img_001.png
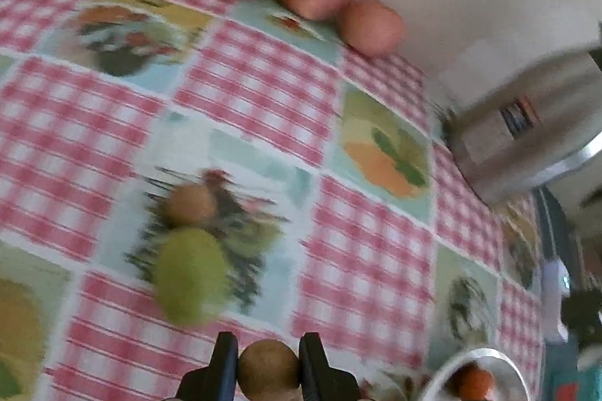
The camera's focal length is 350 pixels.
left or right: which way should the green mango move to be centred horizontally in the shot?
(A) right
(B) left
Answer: (A) right
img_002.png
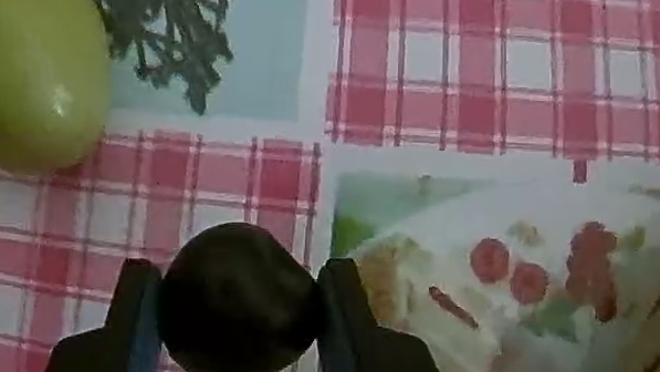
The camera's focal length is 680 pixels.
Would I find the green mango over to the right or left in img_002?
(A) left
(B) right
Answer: (A) left
